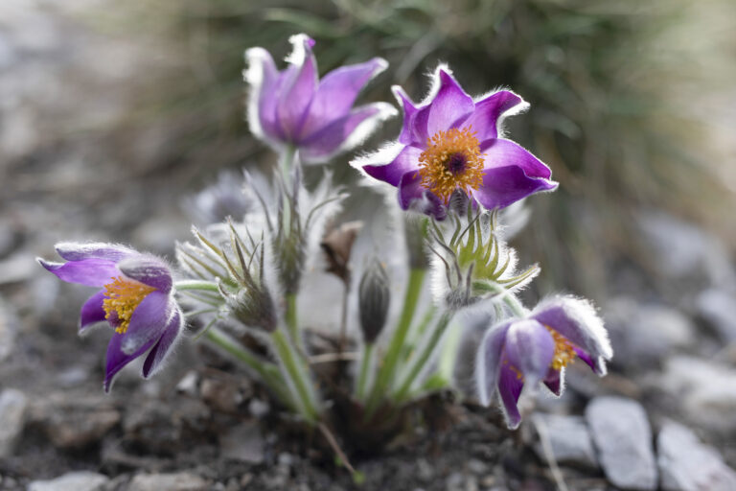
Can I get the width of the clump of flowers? 6.0in
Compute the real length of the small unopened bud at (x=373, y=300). 1.0in
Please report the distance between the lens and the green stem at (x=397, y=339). 11.5in
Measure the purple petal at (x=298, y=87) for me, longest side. 1.2in
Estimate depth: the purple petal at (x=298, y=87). 11.0in
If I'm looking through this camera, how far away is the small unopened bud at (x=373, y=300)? 11.2in
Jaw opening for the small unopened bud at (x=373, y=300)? 0.4in
